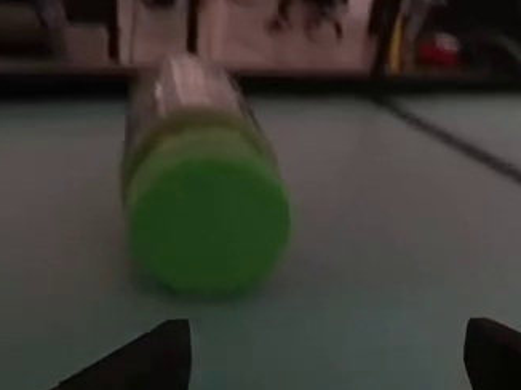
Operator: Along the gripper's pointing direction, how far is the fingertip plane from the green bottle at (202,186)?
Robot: 2.0 in more.
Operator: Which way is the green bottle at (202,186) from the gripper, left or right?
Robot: Left, I think.
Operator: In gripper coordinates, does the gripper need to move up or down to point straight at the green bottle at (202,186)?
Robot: It's up.
